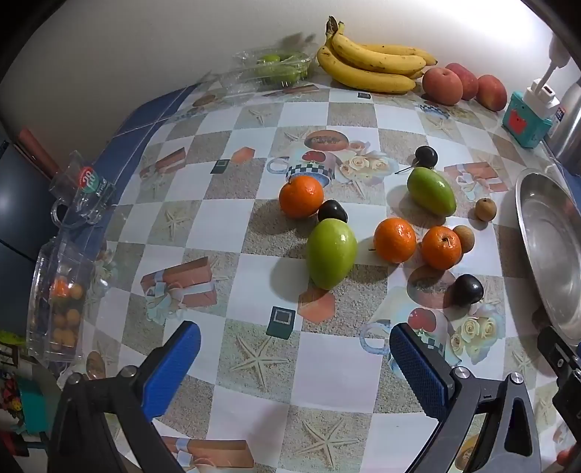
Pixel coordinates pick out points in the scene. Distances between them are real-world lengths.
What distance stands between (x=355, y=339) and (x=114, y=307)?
27.3 cm

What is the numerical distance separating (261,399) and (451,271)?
0.653ft

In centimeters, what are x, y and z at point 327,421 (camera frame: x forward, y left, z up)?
(13.2, -2.8, -14.2)

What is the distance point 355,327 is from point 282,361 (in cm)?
6.4

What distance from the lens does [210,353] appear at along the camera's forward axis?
17.1 cm

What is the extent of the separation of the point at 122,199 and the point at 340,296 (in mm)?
352

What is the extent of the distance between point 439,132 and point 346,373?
31.5 cm

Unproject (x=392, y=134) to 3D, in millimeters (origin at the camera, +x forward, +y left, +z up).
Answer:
(250, -128, 132)

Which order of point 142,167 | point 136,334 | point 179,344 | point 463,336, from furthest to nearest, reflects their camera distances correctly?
point 142,167, point 136,334, point 463,336, point 179,344

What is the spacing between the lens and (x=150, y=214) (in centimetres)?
26.1

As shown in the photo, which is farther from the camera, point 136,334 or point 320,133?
point 320,133

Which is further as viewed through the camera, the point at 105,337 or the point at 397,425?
the point at 105,337

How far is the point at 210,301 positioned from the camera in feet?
0.64

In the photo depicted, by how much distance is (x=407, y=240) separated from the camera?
16.0cm

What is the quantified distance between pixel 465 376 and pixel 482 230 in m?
0.20

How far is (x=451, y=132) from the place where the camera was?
0.797 feet

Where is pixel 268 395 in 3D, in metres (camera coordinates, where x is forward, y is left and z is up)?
(0.149, 0.018, -0.125)

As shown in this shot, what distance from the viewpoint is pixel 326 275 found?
0.16 meters

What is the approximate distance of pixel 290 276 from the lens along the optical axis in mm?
193

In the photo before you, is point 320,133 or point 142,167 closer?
point 320,133

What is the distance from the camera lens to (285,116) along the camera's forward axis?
29.6cm

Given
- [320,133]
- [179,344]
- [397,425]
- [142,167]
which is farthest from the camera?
[142,167]

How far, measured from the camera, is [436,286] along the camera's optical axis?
166 mm
